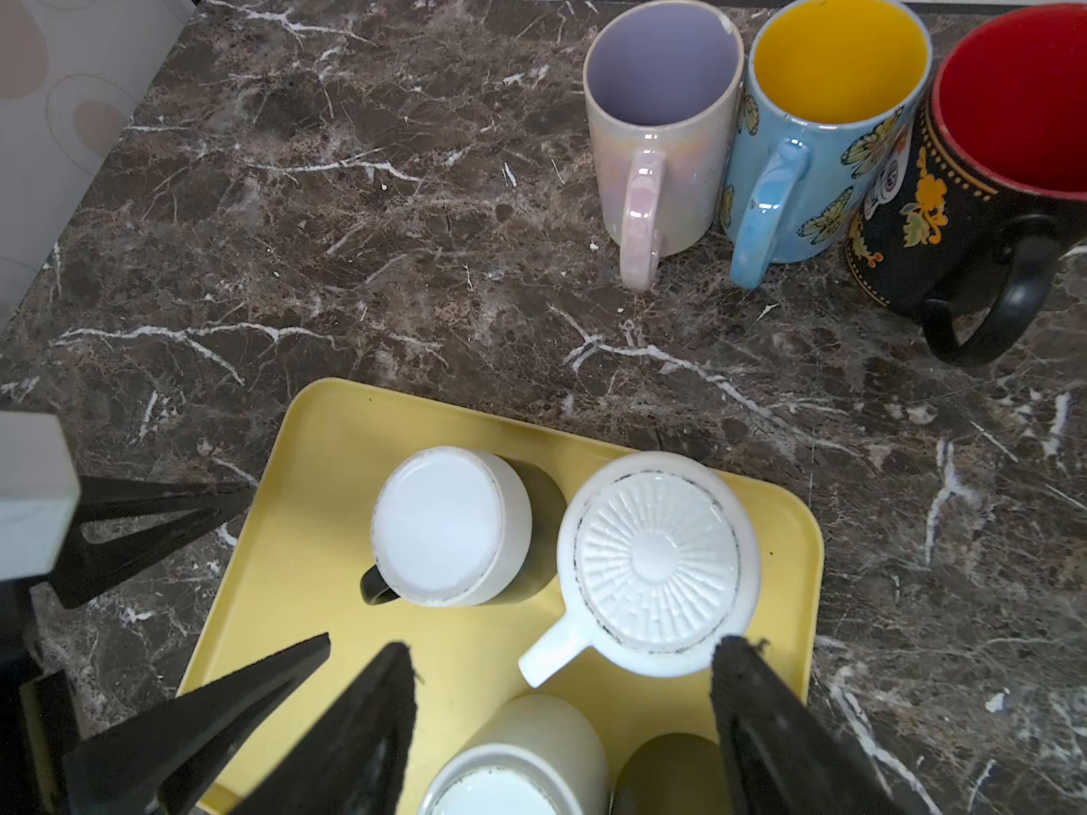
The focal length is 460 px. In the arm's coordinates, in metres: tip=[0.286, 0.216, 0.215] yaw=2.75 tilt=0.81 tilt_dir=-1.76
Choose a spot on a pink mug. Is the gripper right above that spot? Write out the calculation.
Pink mug: pixel (662, 66)
Going straight down, the gripper lands at: (611, 611)
Gap right in the picture ~ 0.043 m
Gap up in the picture ~ 0.292 m
Picture right, in the arm's axes = (cos(yaw), sin(yaw)) = (cos(2.75), sin(2.75)) = (-0.924, 0.382)
Picture up, in the arm's axes = (-sin(yaw), cos(yaw)) = (-0.382, -0.924)
Move = gap right * picture right + gap up * picture up = 0.043 * (-0.924, 0.382) + 0.292 * (-0.382, -0.924) = (-0.151, -0.253) m
Goal = tip + move = (0.286, 0.216) + (-0.151, -0.253) = (0.135, -0.037) m
Distance to move = sqrt((-0.151)**2 + (-0.253)**2) = 0.295 m
Lined up (within 0.02 m)? 0.295 >= 0.02, so no
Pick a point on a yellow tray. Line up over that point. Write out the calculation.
Yellow tray: pixel (350, 431)
Going straight down, the gripper lands at: (611, 611)
Gap right in the picture ~ -0.204 m
Gap up in the picture ~ 0.109 m
Picture right, in the arm's axes = (cos(yaw), sin(yaw)) = (cos(2.75), sin(2.75)) = (-0.924, 0.382)
Picture up, in the arm's axes = (-sin(yaw), cos(yaw)) = (-0.382, -0.924)
Move = gap right * picture right + gap up * picture up = -0.204 * (-0.924, 0.382) + 0.109 * (-0.382, -0.924) = (0.147, -0.179) m
Goal = tip + move = (0.286, 0.216) + (0.147, -0.179) = (0.433, 0.037) m
Distance to move = sqrt(0.147**2 + (-0.179)**2) = 0.232 m
Lined up to begin with (within 0.02 m)? 0.232 >= 0.02, so no
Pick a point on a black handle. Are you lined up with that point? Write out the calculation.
Black handle: pixel (372, 595)
Going straight down, the gripper lands at: (611, 611)
Gap right in the picture ~ -0.137 m
Gap up in the picture ~ 0.003 m
Picture right, in the arm's axes = (cos(yaw), sin(yaw)) = (cos(2.75), sin(2.75)) = (-0.924, 0.382)
Picture up, in the arm's axes = (-sin(yaw), cos(yaw)) = (-0.382, -0.924)
Move = gap right * picture right + gap up * picture up = -0.137 * (-0.924, 0.382) + 0.003 * (-0.382, -0.924) = (0.125, -0.055) m
Goal = tip + move = (0.286, 0.216) + (0.125, -0.055) = (0.411, 0.161) m
Distance to move = sqrt(0.125**2 + (-0.055)**2) = 0.137 m
Lined up (within 0.02 m)? 0.137 >= 0.02, so no
